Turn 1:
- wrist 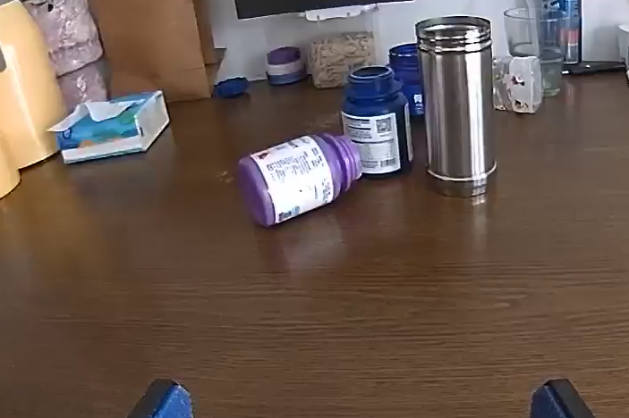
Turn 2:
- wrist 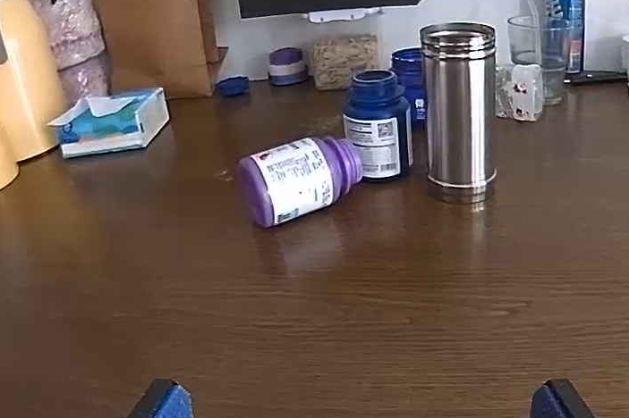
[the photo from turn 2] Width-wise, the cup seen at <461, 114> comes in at 0.057 meters.
